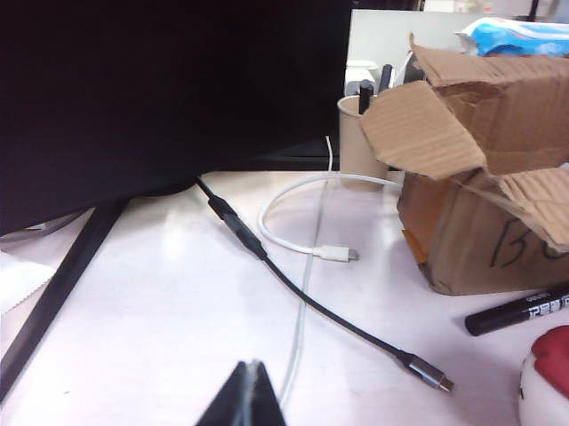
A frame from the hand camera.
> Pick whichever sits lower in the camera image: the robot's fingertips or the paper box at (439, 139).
The robot's fingertips.
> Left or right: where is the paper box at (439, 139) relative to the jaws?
Right.
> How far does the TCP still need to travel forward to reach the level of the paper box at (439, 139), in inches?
7.0 inches.
